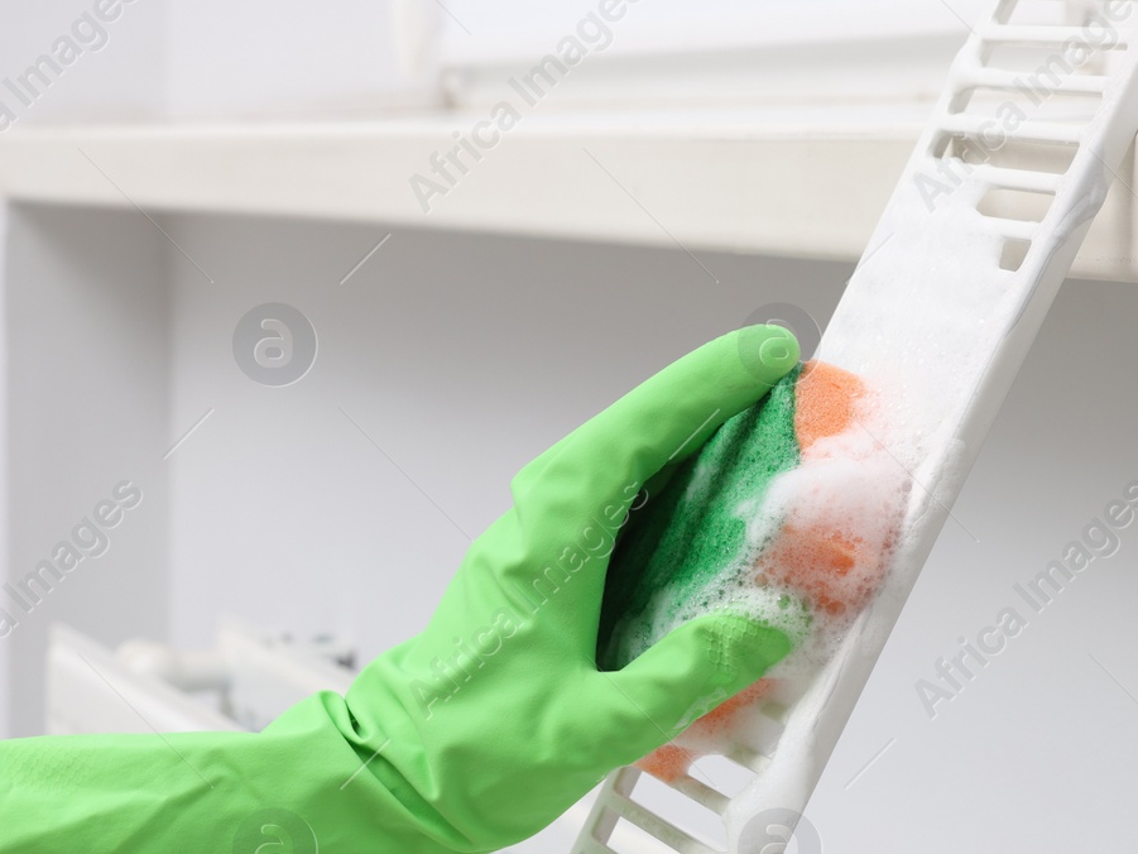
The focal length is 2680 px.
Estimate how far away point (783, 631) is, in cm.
62.8
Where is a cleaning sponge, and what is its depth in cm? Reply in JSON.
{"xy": [760, 537], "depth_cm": 63.1}
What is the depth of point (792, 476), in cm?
62.6
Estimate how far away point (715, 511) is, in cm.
64.9
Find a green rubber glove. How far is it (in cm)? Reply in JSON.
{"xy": [331, 763], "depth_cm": 66.7}
